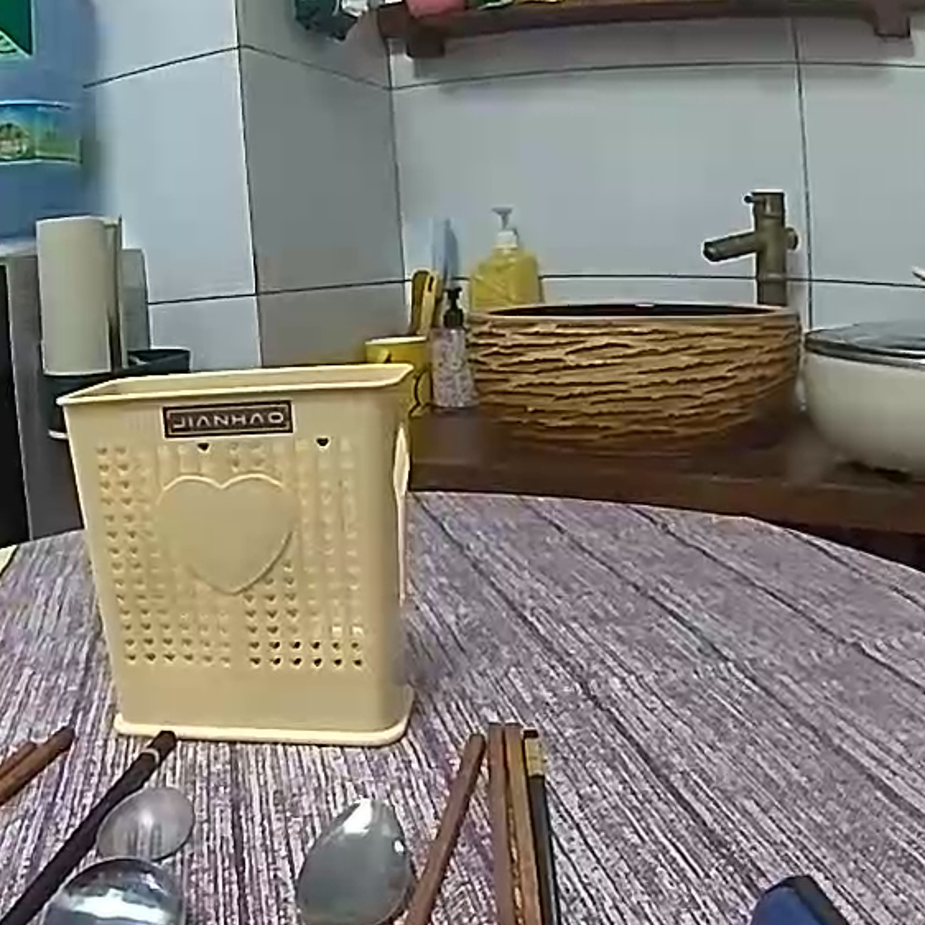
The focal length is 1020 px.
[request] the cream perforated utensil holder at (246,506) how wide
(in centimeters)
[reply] 13.2 centimeters.
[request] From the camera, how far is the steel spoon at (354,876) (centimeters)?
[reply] 31.5 centimeters.
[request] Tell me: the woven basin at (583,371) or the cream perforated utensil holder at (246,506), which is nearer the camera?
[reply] The cream perforated utensil holder.
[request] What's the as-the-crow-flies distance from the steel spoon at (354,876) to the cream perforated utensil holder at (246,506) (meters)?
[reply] 0.158 meters.
